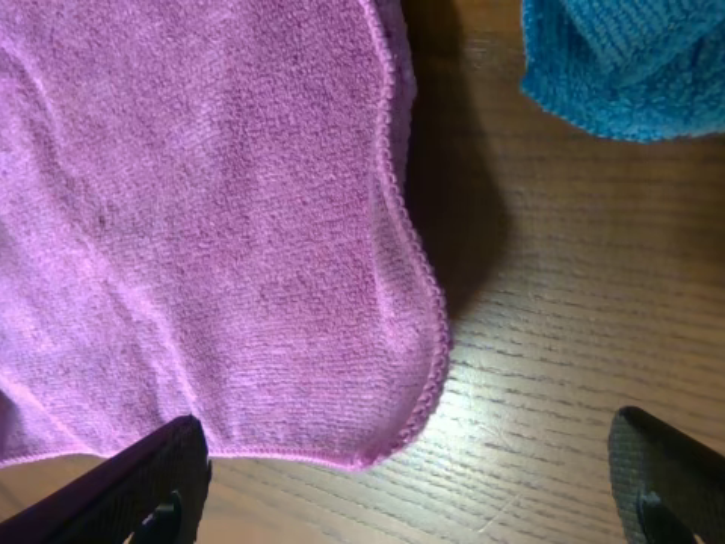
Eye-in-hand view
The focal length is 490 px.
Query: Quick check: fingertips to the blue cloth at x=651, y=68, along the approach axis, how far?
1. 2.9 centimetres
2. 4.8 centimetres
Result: 1
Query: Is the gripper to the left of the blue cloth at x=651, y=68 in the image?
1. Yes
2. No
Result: 1
